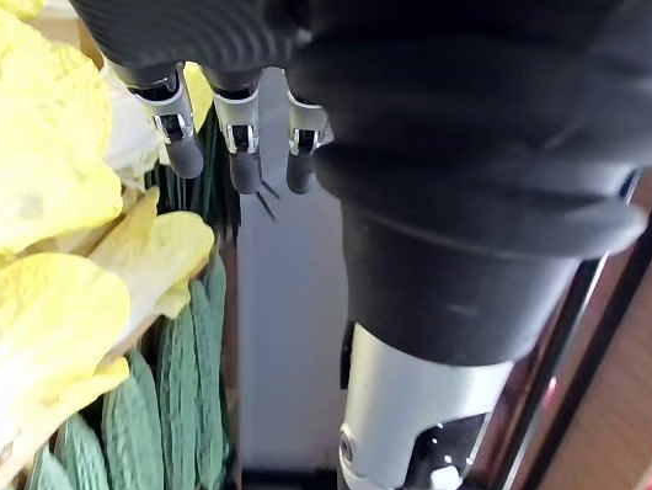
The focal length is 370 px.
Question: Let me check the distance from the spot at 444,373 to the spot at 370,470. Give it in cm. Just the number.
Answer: 2.7

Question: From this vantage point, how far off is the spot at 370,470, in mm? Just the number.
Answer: 71

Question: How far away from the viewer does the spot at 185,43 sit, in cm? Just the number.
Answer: 7.8

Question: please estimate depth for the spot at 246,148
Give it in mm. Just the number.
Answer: 177

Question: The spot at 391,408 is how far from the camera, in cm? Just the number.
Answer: 6.4

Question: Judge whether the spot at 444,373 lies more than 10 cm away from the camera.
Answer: No.

